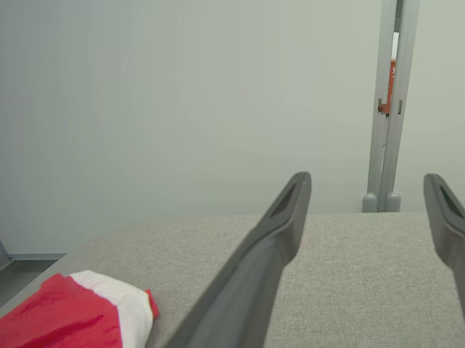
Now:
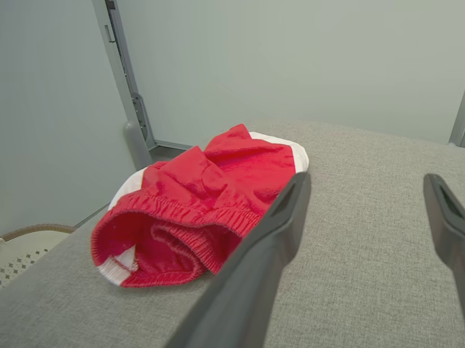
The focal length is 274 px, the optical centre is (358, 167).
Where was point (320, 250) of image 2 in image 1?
out of view
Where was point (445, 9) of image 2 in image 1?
[333, 65]
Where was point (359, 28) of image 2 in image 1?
[245, 92]
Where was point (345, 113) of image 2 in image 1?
[249, 182]
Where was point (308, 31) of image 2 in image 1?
[186, 101]
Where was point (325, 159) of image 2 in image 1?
[191, 290]
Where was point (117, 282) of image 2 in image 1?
out of view
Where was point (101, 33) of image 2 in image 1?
out of view
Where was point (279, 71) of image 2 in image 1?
[160, 149]
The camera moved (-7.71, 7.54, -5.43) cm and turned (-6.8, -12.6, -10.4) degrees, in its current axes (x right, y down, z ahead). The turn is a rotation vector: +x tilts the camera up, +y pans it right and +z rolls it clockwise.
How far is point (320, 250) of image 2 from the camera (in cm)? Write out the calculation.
Match in image 1: out of view, so can't triangulate
Depth by eye ≈ 24.3 cm
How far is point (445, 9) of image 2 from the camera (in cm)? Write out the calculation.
Match in image 1: (333, 65)
Lens distortion: small
With the camera's turn undone = (333, 65) rotated by (6.8, 12.6, 10.4) degrees = (417, 27)
Disparity in x = 417 − 445 = -28 px
Pixels from centre = 417 − 358 = 59 px
Depth = (focal length × move right − pixels from centre × move ahead) ÷ disparity = (274 × (-7.71) − 59 × (-5.43)) ÷ (-28) = (-2112.54 − (-320.37)) ÷ (-28) = -1792.17 ÷ (-28) = 64.0 cm
